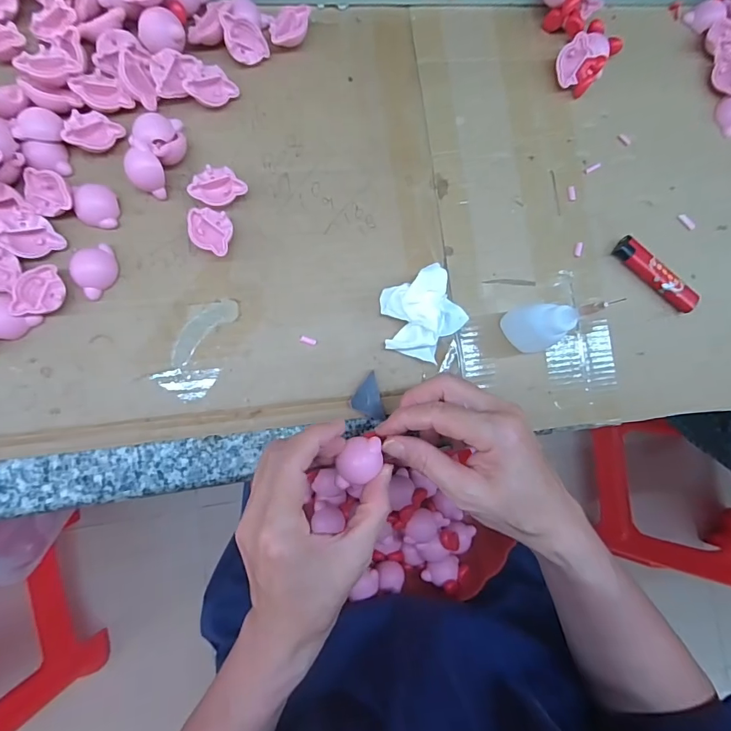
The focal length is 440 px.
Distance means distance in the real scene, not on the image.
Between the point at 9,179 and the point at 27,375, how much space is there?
0.13 metres

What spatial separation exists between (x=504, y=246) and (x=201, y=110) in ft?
0.81

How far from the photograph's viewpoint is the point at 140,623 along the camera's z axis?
1.22 metres

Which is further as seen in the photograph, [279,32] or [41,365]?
[279,32]

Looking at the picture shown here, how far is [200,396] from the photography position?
0.30 m

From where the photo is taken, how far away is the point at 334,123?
0.34 meters

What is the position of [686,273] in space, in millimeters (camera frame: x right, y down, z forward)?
(263, -75, 360)

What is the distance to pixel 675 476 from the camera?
106.2cm

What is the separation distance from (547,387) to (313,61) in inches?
12.11

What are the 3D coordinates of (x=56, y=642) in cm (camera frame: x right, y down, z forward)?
(-54.6, 48.9, 77.7)

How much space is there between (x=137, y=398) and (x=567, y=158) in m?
0.38

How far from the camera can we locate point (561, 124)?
1.170 feet

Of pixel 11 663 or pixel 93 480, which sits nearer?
pixel 93 480

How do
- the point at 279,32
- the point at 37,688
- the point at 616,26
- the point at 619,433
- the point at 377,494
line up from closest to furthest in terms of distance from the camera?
1. the point at 377,494
2. the point at 279,32
3. the point at 616,26
4. the point at 37,688
5. the point at 619,433

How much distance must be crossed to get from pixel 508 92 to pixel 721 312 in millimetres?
251

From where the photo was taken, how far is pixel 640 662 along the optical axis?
28.4 cm

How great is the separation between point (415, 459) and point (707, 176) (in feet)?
1.13

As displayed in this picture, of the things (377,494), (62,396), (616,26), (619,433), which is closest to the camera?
(377,494)

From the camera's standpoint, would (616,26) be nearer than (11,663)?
Yes

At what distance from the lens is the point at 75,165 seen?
308 millimetres

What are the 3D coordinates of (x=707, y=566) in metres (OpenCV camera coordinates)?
(0.588, 0.346, 0.755)

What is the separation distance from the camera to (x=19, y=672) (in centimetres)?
92.0

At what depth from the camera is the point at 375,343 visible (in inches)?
12.64
